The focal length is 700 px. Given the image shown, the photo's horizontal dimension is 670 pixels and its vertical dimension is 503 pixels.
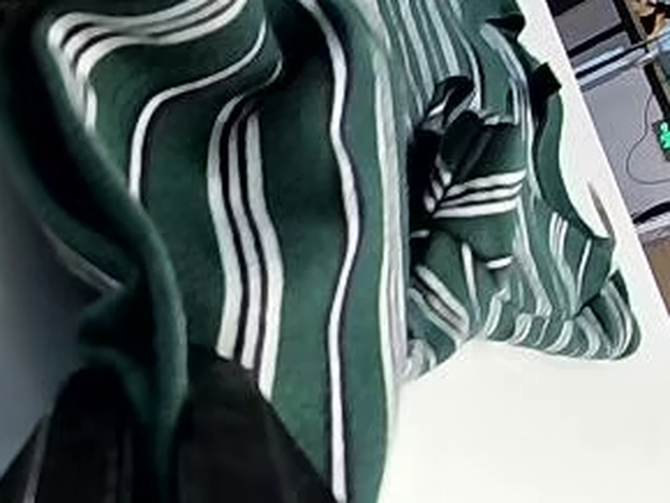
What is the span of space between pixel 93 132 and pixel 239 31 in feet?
0.104

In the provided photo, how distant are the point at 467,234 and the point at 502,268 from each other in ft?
0.088

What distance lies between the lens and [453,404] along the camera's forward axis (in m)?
0.234

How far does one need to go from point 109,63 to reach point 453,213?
0.124 meters

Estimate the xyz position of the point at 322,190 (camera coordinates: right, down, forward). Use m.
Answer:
(-0.002, -0.011, 0.124)

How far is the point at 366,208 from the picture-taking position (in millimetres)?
128

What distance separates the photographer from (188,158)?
113mm

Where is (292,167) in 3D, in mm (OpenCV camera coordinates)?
(-8, -14, 123)

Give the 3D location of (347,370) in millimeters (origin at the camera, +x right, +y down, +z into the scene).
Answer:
(2, 19, 116)

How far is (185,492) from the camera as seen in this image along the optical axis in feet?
0.214

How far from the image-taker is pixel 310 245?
119 millimetres

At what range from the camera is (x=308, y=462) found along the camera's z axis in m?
0.072

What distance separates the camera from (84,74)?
10.2 cm

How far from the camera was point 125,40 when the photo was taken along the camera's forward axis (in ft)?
0.349

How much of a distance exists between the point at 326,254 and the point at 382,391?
0.081 feet

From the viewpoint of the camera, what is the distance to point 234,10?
113 millimetres

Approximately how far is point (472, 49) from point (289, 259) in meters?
0.265
